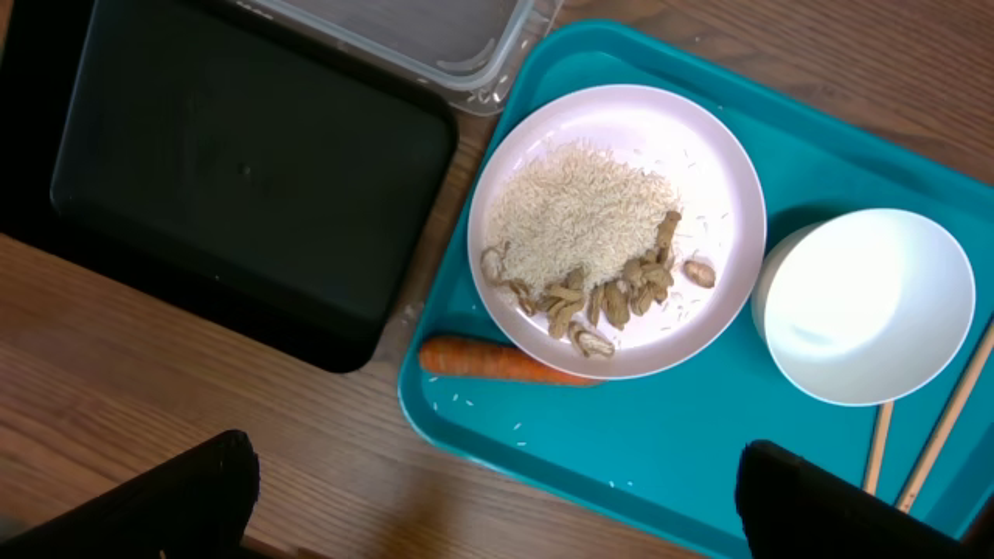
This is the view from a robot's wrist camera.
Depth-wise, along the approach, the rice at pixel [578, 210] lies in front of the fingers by 10 inches.
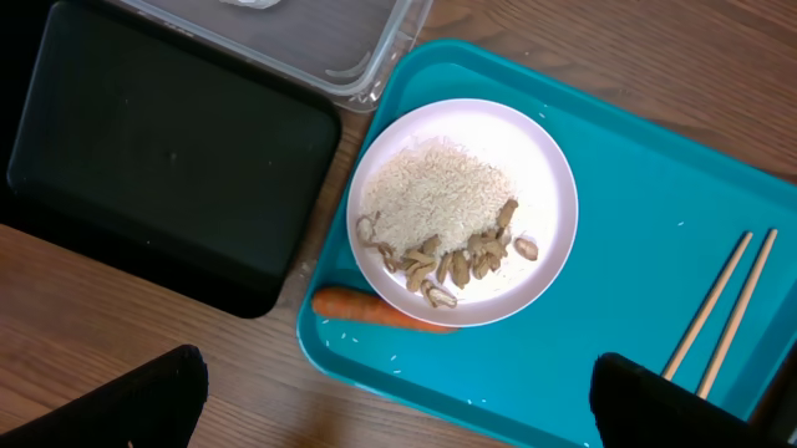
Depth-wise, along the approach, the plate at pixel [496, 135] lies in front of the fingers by 10 inches.
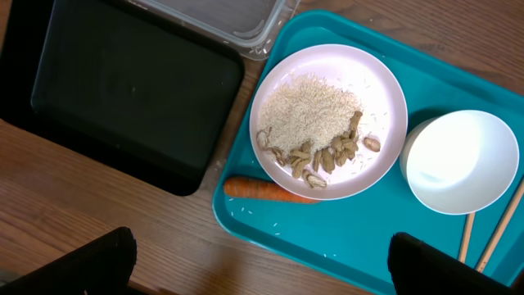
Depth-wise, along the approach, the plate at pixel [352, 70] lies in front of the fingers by 10 inches.
